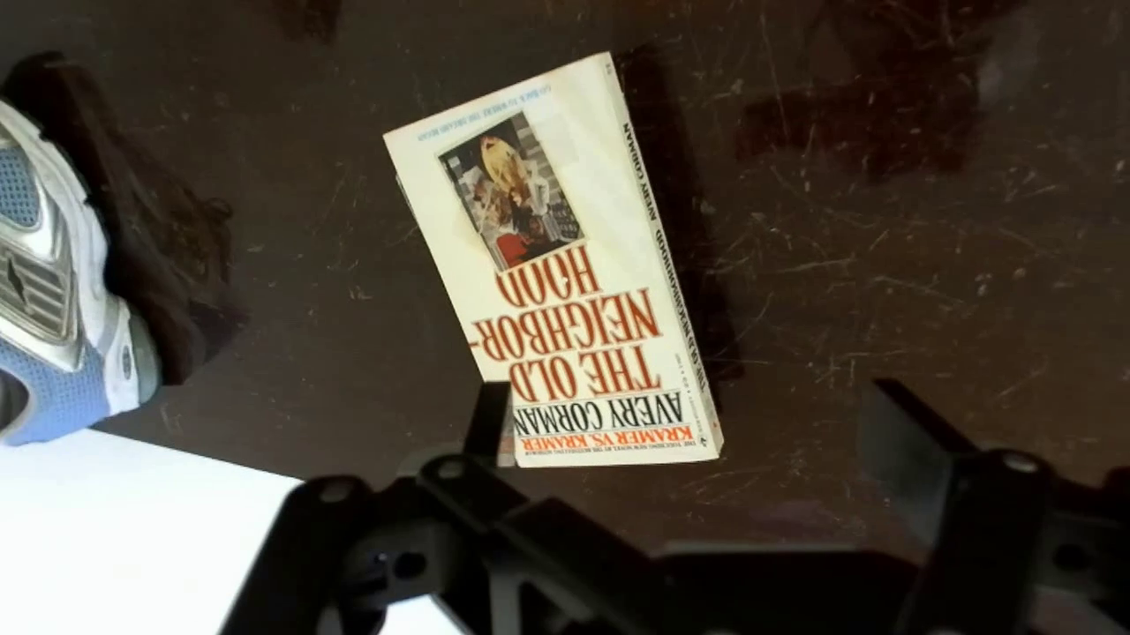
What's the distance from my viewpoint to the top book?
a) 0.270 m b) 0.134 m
a
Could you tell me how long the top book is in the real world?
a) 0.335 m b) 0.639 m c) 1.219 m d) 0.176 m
d
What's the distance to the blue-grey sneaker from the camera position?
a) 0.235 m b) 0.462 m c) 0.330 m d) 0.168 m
b
